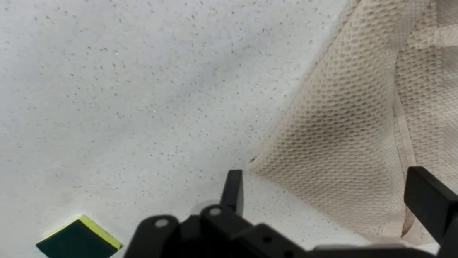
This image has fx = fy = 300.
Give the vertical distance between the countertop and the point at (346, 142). 35 millimetres
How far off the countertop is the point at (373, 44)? 33 millimetres
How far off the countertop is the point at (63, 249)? 17 millimetres
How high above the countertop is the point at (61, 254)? 17 millimetres
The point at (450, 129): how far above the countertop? 0 millimetres
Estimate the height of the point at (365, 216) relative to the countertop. 20 millimetres
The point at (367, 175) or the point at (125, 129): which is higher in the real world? the point at (367, 175)
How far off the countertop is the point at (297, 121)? 38 millimetres
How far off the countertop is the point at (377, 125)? 29 millimetres
